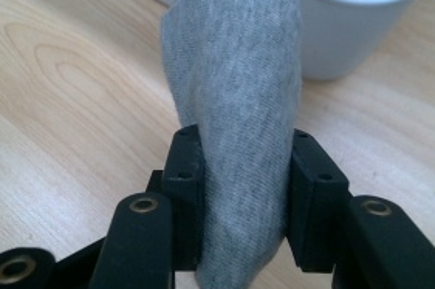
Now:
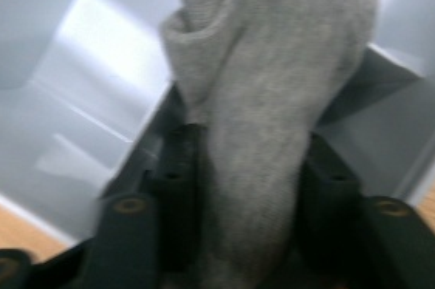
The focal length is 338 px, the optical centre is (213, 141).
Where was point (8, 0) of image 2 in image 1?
out of view
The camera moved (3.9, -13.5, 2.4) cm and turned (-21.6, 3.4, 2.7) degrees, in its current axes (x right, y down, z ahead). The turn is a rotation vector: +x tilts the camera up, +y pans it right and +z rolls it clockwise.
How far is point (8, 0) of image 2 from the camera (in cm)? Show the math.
Match in image 1: out of view, so can't triangulate
Depth: about 10.8 cm
